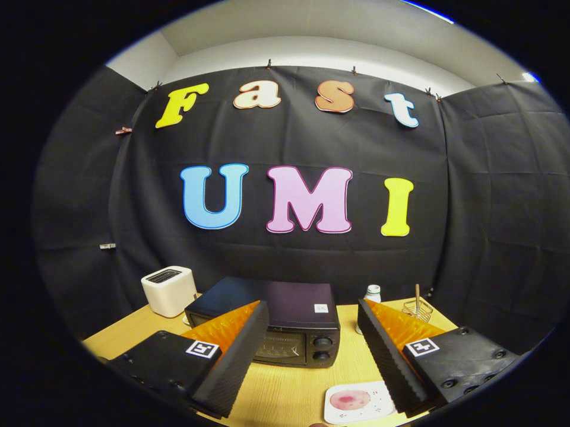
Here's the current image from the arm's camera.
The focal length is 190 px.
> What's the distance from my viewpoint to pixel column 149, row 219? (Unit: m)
0.797 m or so.
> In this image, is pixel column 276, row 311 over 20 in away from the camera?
no
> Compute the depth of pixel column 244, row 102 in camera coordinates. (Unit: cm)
80.2 cm or so.
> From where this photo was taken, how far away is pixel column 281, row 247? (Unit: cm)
Approximately 81.5 cm.
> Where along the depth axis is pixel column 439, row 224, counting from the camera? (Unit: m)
About 0.807 m from the camera.
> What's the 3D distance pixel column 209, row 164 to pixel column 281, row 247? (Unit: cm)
About 53.2 cm.
